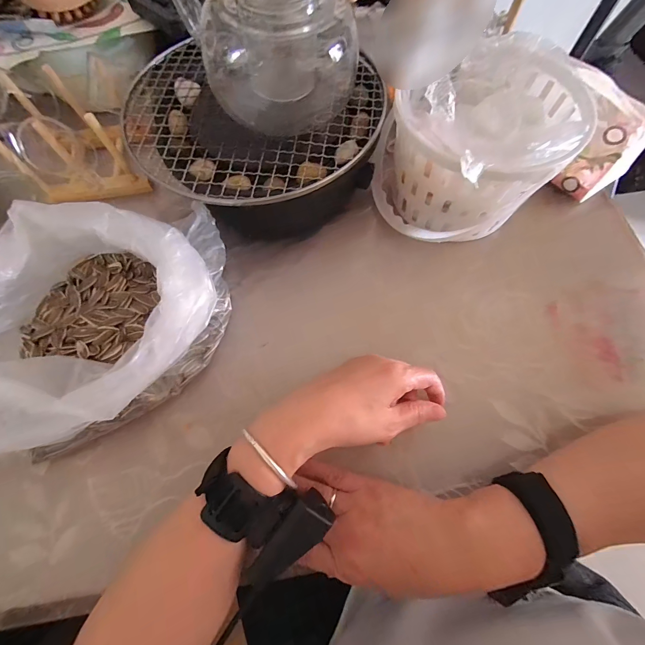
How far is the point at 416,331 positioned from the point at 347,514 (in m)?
0.19

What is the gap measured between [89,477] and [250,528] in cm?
17.7

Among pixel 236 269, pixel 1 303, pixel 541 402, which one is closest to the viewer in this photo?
pixel 1 303

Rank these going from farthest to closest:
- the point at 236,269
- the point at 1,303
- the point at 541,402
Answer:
the point at 236,269 → the point at 541,402 → the point at 1,303

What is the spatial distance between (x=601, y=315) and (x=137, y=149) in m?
0.52

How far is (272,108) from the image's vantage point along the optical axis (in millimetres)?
304

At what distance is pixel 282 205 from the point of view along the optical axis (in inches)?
15.15

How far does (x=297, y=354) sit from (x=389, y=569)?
191 millimetres

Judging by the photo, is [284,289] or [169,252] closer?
[169,252]

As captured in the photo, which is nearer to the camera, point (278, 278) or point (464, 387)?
point (464, 387)

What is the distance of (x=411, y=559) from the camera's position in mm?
229

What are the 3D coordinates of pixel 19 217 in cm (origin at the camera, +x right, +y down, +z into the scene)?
(-27.1, -9.4, 28.6)

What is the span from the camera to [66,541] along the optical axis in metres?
0.28

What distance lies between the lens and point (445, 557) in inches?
8.73

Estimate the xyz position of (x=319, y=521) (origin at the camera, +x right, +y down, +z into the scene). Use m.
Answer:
(-0.002, 0.141, 0.228)

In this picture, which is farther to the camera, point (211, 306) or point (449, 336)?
point (449, 336)

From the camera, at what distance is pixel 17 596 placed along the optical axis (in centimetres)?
26.5

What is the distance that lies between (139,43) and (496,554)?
2.307ft

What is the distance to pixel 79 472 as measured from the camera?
29.6 cm

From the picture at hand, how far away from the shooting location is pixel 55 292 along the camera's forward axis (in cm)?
33.2

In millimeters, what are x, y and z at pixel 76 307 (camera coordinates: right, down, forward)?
(-247, -15, 321)

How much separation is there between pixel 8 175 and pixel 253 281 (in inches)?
11.84

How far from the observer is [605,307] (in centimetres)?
34.7
